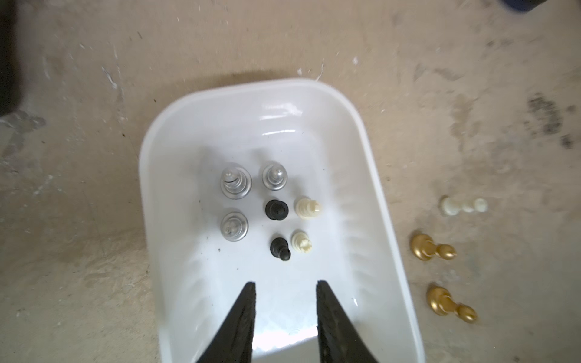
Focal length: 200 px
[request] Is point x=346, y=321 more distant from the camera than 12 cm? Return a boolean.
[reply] False
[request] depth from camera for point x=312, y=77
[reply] 23.5 cm.
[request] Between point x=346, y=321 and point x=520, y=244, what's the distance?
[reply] 30.7 cm.
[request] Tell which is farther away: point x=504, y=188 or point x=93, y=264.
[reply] Point x=504, y=188.
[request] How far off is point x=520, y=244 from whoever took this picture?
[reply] 24.0 cm.
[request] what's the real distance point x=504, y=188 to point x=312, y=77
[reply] 26.6 cm.
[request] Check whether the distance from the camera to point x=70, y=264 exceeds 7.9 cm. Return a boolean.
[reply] True
